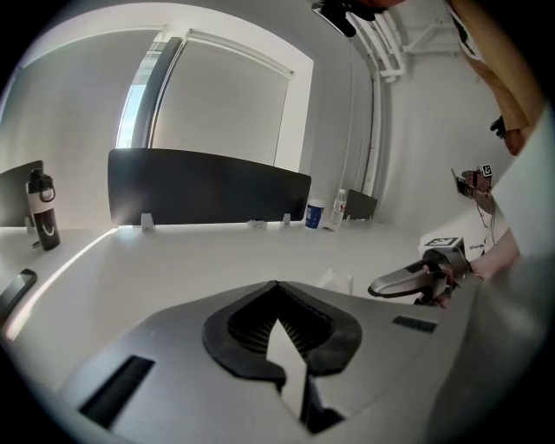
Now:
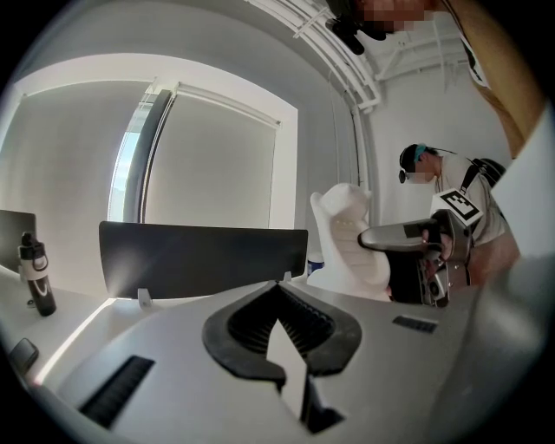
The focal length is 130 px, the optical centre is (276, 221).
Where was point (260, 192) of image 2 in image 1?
[267, 138]
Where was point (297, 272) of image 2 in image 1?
[297, 216]
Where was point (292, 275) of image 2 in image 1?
[291, 218]
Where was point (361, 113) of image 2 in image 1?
[382, 80]
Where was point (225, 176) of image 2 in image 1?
[233, 119]
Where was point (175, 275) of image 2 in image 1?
[180, 201]
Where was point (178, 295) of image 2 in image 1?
[181, 222]
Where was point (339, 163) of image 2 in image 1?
[352, 123]
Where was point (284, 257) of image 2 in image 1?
[284, 201]
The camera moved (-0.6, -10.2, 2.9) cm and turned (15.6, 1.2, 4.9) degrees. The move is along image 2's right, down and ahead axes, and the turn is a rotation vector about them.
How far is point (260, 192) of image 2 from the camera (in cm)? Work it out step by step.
In image 1: (267, 138)
Lens distortion: too large to triangulate
Depth by eye ≈ 78.4 cm
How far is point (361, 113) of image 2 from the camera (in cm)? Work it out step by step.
In image 1: (382, 80)
Lens distortion: too large to triangulate
Depth by eye ≈ 136.9 cm
